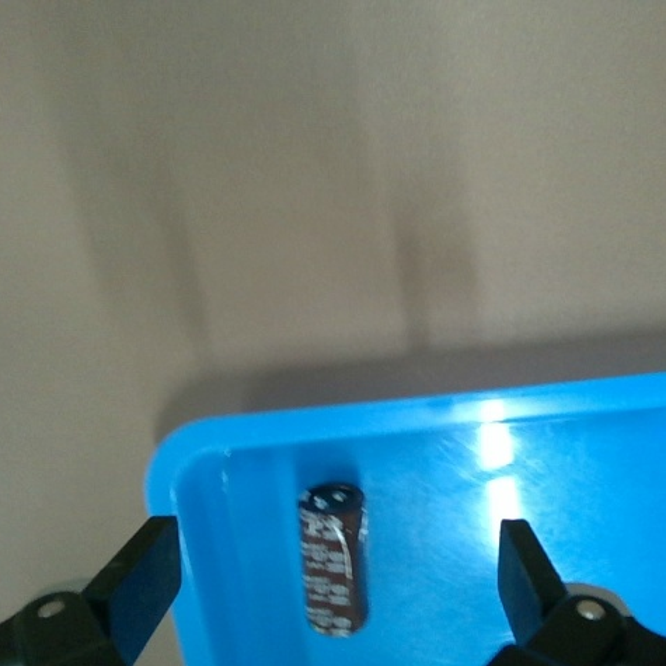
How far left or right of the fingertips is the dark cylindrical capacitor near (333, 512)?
left by 7 mm
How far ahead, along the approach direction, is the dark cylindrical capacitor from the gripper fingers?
63 mm
